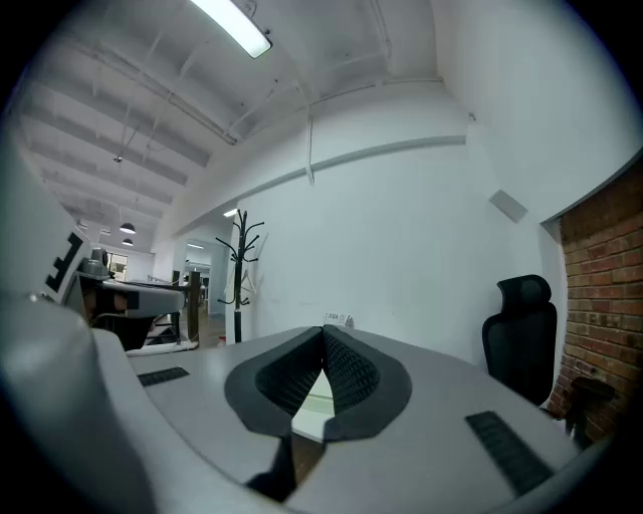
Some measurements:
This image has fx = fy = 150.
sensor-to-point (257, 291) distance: 124.9 centimeters
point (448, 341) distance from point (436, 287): 31.5 centimeters
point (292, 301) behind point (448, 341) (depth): 46.2 centimeters
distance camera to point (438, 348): 63.0 centimeters
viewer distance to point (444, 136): 74.0 centimeters
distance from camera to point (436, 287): 71.0 centimeters
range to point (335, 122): 119.2 centimeters
